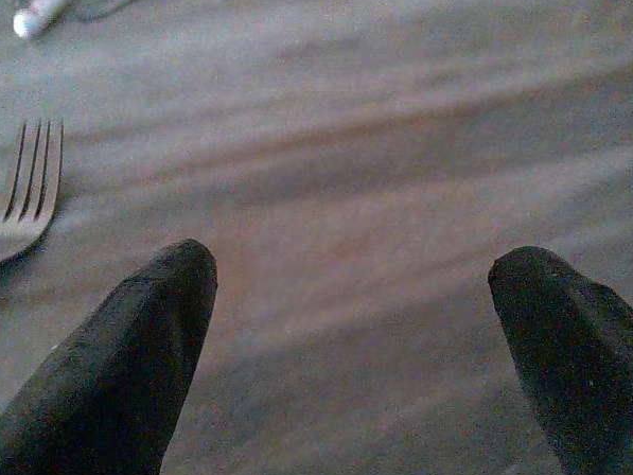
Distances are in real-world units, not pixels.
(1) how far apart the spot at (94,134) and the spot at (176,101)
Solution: 37mm.
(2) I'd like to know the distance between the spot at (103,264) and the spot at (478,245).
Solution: 116mm.
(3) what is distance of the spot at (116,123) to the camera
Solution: 180mm.
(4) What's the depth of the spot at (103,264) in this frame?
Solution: 132mm.
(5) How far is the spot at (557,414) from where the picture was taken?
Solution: 74mm.
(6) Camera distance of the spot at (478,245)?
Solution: 127mm.
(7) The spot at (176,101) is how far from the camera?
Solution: 189mm.
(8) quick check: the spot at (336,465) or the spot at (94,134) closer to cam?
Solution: The spot at (336,465).
